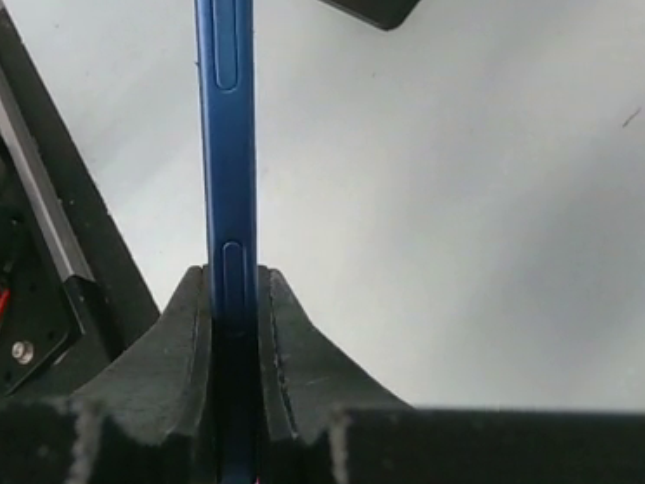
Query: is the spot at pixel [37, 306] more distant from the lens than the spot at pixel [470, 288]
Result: yes
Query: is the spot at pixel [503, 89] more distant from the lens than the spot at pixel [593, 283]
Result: yes
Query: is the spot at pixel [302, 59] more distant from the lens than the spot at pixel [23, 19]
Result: no
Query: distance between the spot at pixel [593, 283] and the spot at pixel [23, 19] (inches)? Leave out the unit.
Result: 19.7
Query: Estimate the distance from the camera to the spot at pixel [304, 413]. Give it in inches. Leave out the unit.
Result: 2.9
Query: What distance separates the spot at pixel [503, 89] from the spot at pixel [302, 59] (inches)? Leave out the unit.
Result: 4.7
